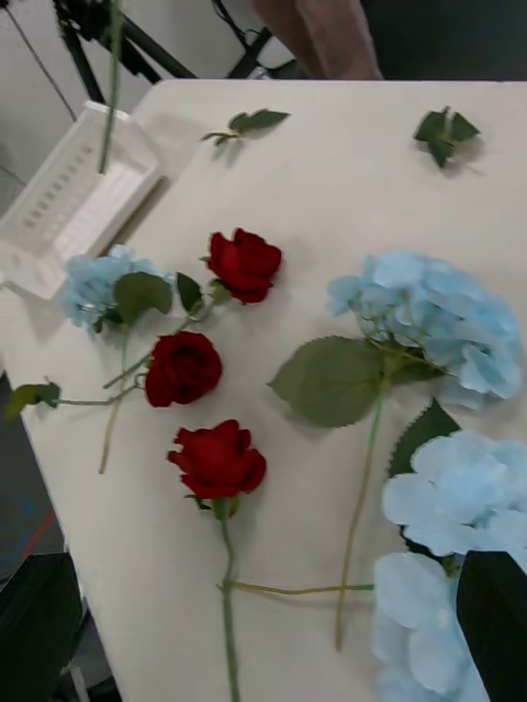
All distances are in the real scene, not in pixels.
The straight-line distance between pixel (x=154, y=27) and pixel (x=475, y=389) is 2.675 meters.
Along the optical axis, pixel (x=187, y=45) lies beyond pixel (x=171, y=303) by 1.745 meters.
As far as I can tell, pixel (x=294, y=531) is 0.377 meters from the camera.
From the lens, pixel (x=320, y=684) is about 0.316 meters away.
